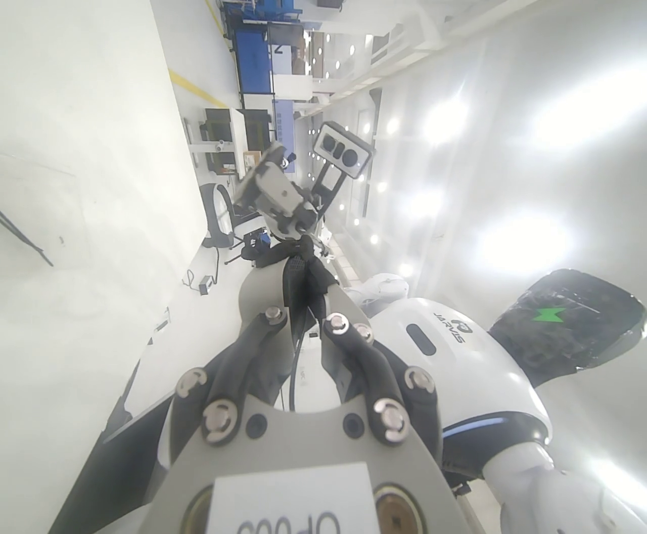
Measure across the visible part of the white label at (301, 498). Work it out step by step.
True span ≈ 3.4 cm
Edge pixels: (212, 498), (373, 498)
Span in pixels = 373 - 212 = 161 px
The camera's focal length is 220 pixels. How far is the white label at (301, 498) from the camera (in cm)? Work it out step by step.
Distance from the camera = focal length * true span / span in pixels = 220 * 3.4 / 161 = 4.6 cm
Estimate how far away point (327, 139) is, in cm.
25.0
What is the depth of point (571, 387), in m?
2.42
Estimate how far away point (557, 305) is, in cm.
46.2
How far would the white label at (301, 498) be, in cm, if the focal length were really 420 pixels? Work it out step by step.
Distance from the camera = focal length * true span / span in pixels = 420 * 3.4 / 161 = 8.9 cm
